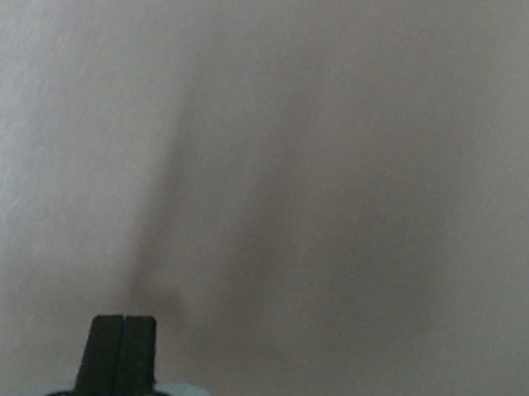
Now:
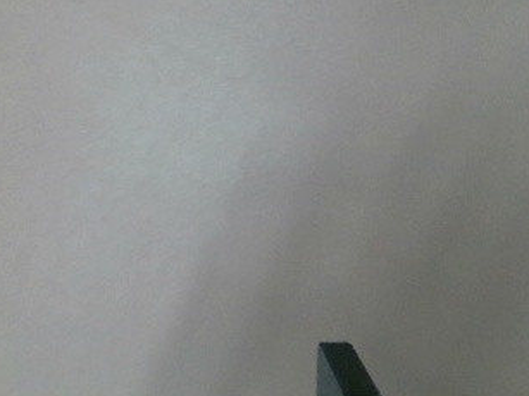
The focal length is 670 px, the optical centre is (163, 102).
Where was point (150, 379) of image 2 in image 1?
out of view
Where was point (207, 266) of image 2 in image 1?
out of view
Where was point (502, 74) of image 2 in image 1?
[431, 337]
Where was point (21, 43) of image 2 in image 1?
out of view
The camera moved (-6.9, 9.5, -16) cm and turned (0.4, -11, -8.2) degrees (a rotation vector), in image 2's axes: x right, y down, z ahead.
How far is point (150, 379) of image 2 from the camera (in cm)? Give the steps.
Same point in image 1: out of view, so can't triangulate
Depth by eye ~ 34.8 cm
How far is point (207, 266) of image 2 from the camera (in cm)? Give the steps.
Same point in image 1: out of view, so can't triangulate
Depth by eye ~ 34.8 cm
